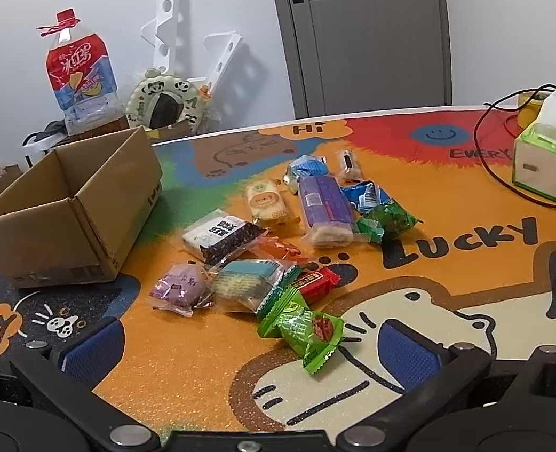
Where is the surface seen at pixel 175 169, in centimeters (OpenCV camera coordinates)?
(-16.0, -8.8, 60.7)

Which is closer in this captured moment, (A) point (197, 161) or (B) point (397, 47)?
(A) point (197, 161)

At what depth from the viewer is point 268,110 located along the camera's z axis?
210.8 cm

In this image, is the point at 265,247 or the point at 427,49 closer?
the point at 265,247

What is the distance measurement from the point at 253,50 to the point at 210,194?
65.28 inches

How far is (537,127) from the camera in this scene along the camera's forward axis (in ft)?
1.20

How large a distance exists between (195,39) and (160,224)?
1.75 m

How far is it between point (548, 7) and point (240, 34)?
4.485 feet

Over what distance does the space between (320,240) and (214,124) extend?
6.092 ft

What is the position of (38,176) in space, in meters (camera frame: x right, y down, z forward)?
(-0.323, -0.067, 0.469)

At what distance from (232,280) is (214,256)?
53mm

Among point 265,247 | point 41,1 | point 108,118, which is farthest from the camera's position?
point 41,1

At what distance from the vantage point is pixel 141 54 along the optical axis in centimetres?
193.5

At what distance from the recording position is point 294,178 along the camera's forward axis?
477 mm

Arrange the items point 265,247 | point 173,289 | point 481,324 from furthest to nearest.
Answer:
point 265,247
point 173,289
point 481,324

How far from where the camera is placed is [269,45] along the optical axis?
1.91 metres

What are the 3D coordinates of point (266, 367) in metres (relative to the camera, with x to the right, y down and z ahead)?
(-0.007, 0.102, 0.276)

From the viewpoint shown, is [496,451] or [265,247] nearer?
[496,451]

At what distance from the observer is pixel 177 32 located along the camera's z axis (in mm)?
1865

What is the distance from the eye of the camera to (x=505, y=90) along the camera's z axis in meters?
1.32

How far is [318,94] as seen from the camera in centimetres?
204.1

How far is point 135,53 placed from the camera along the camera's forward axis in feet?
6.34

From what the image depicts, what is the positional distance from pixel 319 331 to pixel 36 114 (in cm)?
254.2
